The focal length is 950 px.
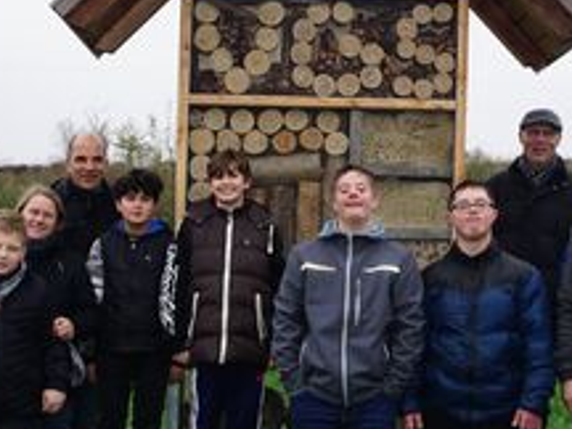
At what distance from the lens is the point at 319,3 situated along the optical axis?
5.91 m

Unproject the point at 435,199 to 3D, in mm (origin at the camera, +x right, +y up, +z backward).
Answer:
(951, 92, -5966)

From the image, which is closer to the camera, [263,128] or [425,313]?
[425,313]

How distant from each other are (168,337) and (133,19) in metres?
2.54

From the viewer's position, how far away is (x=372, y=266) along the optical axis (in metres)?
4.41

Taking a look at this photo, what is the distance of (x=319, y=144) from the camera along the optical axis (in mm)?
5851

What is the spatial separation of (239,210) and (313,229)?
957 mm

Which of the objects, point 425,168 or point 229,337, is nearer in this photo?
point 229,337

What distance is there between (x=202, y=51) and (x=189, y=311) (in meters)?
1.72

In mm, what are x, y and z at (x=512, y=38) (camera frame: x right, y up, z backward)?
(1593, 1235, -6618)

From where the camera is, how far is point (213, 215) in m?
5.04

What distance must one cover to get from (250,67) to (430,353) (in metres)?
2.29

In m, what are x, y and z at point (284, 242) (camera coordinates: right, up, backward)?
(0.00, -0.16, -5.40)

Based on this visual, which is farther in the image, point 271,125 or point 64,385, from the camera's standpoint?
point 271,125

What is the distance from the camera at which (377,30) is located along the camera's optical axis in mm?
5949

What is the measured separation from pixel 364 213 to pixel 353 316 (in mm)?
486

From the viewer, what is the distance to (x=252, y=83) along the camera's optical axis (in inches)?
231

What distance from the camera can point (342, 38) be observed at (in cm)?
591

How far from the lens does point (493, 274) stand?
4375 millimetres

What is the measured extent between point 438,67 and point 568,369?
2263 millimetres

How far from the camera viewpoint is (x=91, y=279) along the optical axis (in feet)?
16.6
